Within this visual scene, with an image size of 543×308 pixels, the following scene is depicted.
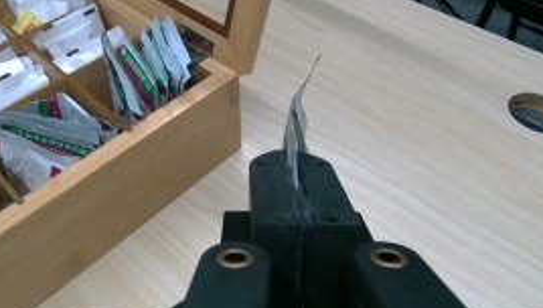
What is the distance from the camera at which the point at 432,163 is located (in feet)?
1.124

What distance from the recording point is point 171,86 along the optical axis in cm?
26.9

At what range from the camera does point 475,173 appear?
33.7cm

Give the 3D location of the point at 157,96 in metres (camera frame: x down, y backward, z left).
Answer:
(-0.036, -0.269, 0.071)

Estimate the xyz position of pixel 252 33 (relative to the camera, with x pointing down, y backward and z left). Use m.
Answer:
(-0.076, -0.280, 0.012)

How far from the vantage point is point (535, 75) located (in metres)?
0.415

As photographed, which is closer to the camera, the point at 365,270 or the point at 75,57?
the point at 365,270

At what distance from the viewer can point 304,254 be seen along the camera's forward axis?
0.261 feet

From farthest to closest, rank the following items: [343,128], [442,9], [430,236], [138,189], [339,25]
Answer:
[442,9]
[339,25]
[343,128]
[430,236]
[138,189]

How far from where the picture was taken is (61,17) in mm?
332

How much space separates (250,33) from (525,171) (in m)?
0.232

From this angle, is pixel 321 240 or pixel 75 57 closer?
pixel 321 240

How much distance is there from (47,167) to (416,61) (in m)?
0.333

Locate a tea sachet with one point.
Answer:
(296, 130)

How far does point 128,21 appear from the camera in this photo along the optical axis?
329 millimetres

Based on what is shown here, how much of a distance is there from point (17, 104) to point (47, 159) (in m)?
0.052

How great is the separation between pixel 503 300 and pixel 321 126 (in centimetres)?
17.6

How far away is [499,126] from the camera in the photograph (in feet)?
1.216
